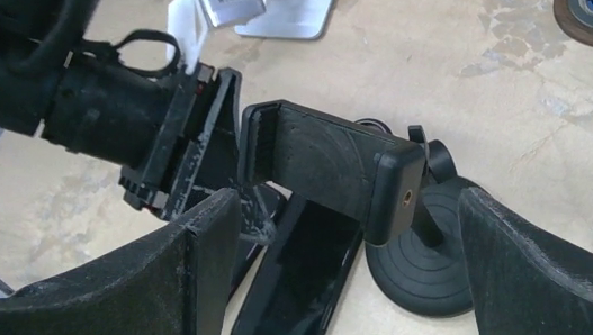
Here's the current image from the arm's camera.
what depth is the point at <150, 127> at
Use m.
0.29 meters
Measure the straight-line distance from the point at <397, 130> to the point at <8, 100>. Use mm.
290 millimeters
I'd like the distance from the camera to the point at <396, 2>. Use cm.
49 centimeters
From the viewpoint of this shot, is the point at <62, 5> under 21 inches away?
yes
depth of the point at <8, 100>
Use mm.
265 millimeters
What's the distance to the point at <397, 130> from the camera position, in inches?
17 inches
